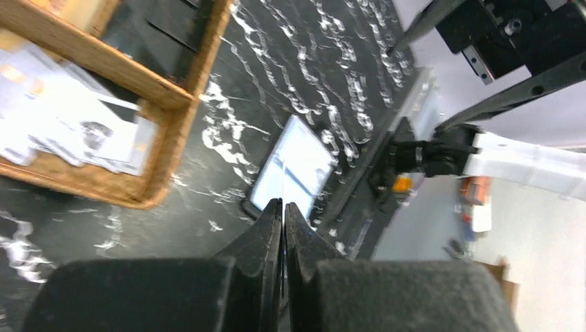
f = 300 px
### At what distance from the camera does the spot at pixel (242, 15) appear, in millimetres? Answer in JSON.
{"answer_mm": 367}

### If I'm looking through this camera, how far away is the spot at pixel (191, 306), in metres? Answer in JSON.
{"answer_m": 0.030}

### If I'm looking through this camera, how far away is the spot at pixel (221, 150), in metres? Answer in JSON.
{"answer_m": 0.342}

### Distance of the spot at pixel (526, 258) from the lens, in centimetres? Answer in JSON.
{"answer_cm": 213.3}

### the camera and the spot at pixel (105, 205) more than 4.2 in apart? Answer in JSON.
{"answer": true}

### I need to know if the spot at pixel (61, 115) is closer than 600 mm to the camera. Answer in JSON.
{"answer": true}

